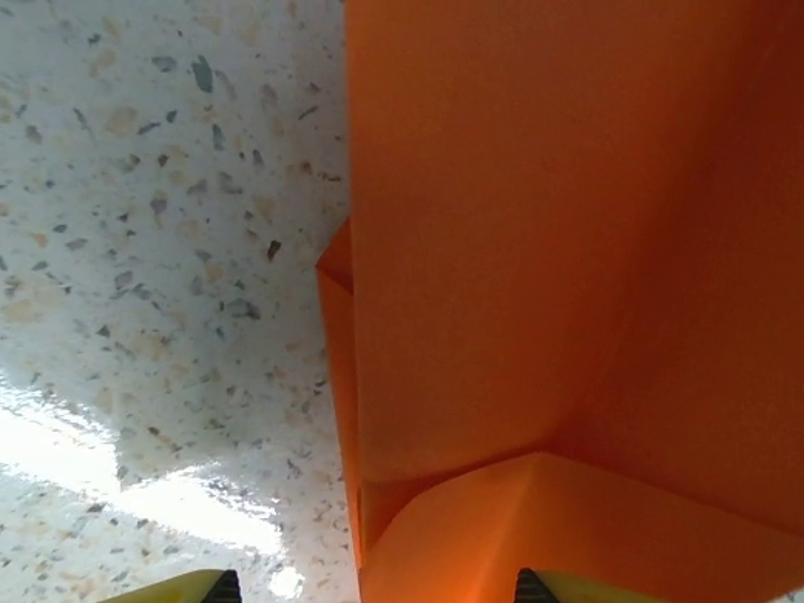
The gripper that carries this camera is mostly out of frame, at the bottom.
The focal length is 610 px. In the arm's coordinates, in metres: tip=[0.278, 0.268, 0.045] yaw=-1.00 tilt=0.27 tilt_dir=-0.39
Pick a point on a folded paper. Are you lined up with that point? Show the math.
Folded paper: pixel (568, 232)
Going straight down, the gripper lands at: (342, 501)
Error right in the picture: about 0.041 m
Error up in the picture: about 0.053 m
Picture right, in the arm's axes = (cos(yaw), sin(yaw)) = (cos(-1.00), sin(-1.00)) = (0.540, -0.841)
Picture up, in the arm's axes = (-sin(yaw), cos(yaw)) = (0.841, 0.540)
Move = error right * picture right + error up * picture up = 0.041 * (0.540, -0.841) + 0.053 * (0.841, 0.540) = (0.067, -0.006) m
Goal = tip + move = (0.278, 0.268) + (0.067, -0.006) = (0.345, 0.262) m
Length of the move = sqrt(0.067^2 + (-0.006)^2) = 0.067 m
Lined up (within 0.02 m)? 0.067 >= 0.02, so no
